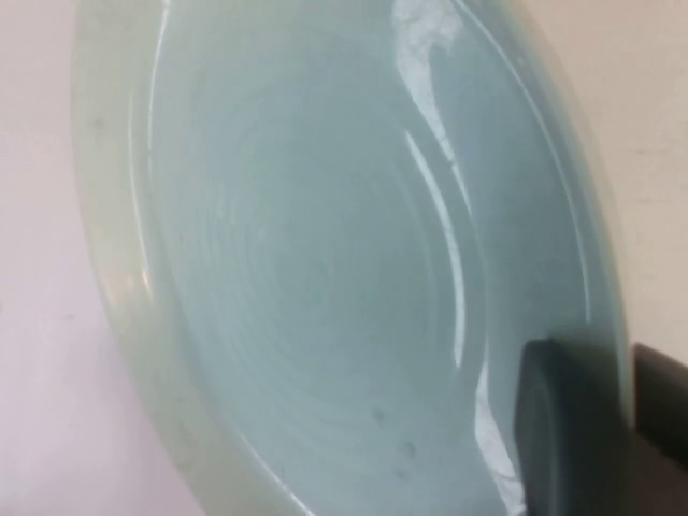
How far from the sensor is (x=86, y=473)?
38.3 centimetres

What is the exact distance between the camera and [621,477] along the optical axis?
0.07m

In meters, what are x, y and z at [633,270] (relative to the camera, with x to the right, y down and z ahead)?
(0.096, 0.002, 0.211)

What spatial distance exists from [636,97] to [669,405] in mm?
153

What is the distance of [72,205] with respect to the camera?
0.40m

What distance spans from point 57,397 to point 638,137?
35.2 cm

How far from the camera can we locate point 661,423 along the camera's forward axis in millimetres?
92

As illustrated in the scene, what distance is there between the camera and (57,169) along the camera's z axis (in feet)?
1.36

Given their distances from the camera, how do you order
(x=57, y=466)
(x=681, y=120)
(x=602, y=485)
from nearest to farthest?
1. (x=602, y=485)
2. (x=681, y=120)
3. (x=57, y=466)

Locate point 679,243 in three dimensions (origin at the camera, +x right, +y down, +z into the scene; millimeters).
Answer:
(107, -7, 204)

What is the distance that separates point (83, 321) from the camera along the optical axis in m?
0.39

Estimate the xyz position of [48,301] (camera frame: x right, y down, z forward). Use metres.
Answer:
(-0.180, 0.023, 0.412)

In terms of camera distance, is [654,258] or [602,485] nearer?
[602,485]

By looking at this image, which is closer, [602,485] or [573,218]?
[602,485]

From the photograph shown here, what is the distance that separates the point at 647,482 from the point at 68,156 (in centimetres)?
40.1

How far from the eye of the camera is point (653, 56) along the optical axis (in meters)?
0.21

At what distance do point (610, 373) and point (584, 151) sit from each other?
0.14 metres

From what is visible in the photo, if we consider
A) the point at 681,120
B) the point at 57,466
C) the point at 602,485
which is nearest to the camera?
the point at 602,485

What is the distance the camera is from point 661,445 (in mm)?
86

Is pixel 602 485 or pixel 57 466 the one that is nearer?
pixel 602 485

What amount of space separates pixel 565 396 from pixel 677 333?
0.434 ft

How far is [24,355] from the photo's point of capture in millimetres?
425

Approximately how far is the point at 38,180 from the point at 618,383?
408 millimetres
